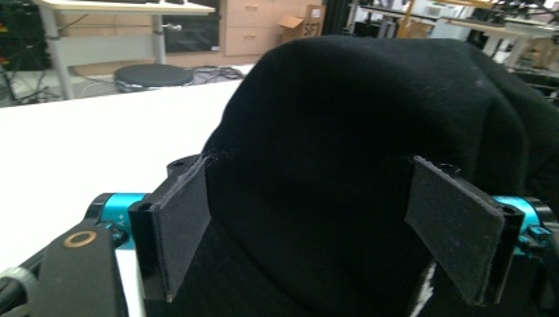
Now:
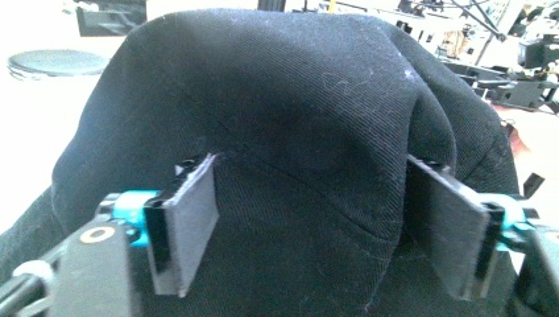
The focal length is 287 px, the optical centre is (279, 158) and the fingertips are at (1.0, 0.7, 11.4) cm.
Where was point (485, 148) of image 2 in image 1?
[555, 148]
